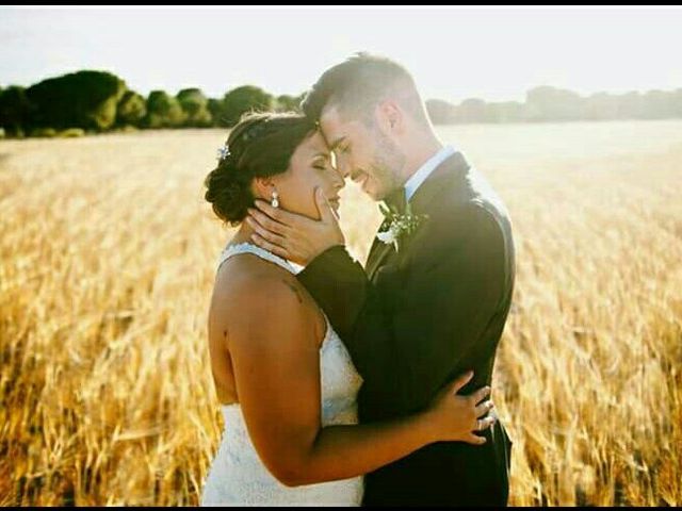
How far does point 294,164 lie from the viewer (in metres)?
2.34

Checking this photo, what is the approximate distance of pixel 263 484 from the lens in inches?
96.3

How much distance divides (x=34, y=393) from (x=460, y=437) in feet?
10.0

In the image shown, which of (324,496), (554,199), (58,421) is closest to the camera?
(324,496)

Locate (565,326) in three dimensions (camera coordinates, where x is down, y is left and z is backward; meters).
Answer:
(0.45, -1.43, -5.13)

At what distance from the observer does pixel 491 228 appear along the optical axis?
2.25 meters

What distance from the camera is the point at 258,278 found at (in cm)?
216

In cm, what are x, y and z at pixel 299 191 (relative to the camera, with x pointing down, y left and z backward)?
(-19, 12, -235)

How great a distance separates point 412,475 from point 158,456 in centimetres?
173

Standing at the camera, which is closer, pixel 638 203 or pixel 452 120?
pixel 638 203

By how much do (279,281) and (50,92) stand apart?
58.9 metres

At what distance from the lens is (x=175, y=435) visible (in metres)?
3.86

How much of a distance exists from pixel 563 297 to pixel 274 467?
4561 mm

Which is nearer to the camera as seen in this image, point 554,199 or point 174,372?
point 174,372

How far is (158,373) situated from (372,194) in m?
2.17

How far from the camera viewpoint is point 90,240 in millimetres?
8852

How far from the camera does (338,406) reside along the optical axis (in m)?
2.35

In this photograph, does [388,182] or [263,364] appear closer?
[263,364]

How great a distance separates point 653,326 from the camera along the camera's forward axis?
4.99 metres

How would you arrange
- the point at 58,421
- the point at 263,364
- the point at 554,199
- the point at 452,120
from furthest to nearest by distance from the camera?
the point at 452,120
the point at 554,199
the point at 58,421
the point at 263,364

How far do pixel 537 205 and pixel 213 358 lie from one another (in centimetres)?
1187

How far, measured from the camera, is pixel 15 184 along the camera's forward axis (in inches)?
688

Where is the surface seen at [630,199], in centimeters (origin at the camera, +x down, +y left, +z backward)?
(-90, -467, -1299)
